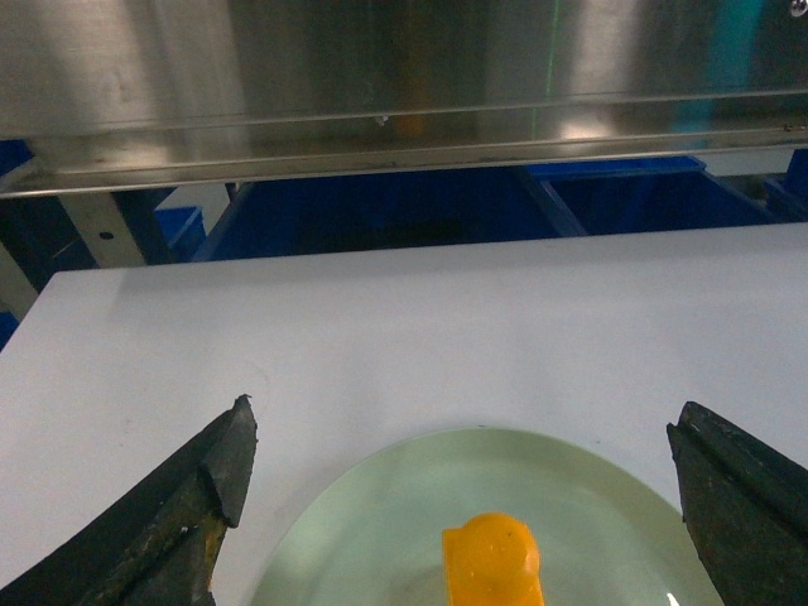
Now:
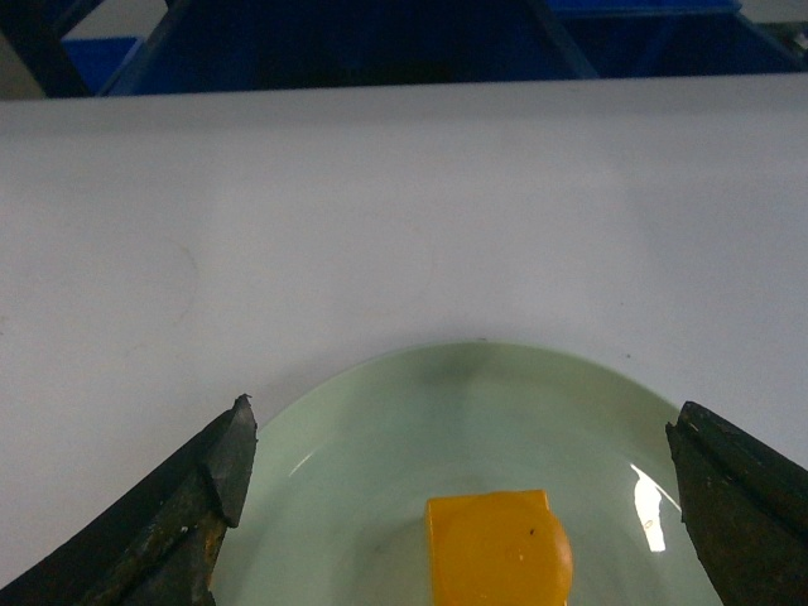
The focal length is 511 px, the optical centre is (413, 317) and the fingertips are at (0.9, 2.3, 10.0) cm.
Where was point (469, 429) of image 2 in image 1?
[475, 498]
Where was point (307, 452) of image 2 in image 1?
[351, 517]
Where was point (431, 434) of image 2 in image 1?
[445, 502]
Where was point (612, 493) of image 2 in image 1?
[595, 549]
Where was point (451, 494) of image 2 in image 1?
[457, 527]
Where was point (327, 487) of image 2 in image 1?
[366, 544]
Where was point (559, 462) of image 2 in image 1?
[549, 524]
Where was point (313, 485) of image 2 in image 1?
[356, 542]
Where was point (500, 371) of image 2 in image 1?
[498, 452]
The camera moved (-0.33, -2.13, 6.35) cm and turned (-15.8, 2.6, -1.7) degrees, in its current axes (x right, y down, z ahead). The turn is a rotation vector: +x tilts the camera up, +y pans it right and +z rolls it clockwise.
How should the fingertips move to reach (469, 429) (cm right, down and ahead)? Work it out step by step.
Match in image 1: (475, 498)
Lens distortion: small
Corrected for the turn = (475, 498) rotated by (15.8, -2.6, 1.7) degrees = (446, 351)
Shift in y = 351 - 429 = -78 px
Pixels from centre = 351 - 317 = 34 px
Depth = (focal length * move down - pixels from centre * move ahead) / shift = (511 * (-2.13) - 34 * 6.35) / (-78) = (-1088.43 - 215.9) / (-78) = -1304.33 / (-78) = 16.7 cm
Right of the camera = (x - centre x) * depth / focal length = (469 - 413) * 16.7 / 511 = 1.8 cm
Down from the camera = (y - centre y) * depth / focal length = (429 - 317) * 16.7 / 511 = 3.7 cm
Offset = (right, down, depth) - fingertips = (1.8, 3.7, 16.7) - (0.9, 2.3, 10.0) = (0.9, 1.4, 6.7) cm
Between the fingers? no
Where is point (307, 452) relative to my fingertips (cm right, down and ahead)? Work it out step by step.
Match in image 1: (351, 517)
Lens distortion: small
Corrected for the turn = (351, 517) rotated by (15.8, -2.6, 1.7) degrees = (328, 366)
Shift in y = 366 - 452 = -86 px
Pixels from centre = 366 - 317 = 49 px
Depth = (focal length * move down - pixels from centre * move ahead) / shift = (511 * (-2.13) - 49 * 6.35) / (-86) = (-1088.43 - 311.15) / (-86) = -1399.58 / (-86) = 16.3 cm
Right of the camera = (x - centre x) * depth / focal length = (307 - 413) * 16.3 / 511 = -3.4 cm
Down from the camera = (y - centre y) * depth / focal length = (452 - 317) * 16.3 / 511 = 4.3 cm
Offset = (right, down, depth) - fingertips = (-3.4, 4.3, 16.3) - (0.9, 2.3, 10.0) = (-4.3, 2.0, 6.3) cm
Between the fingers? no
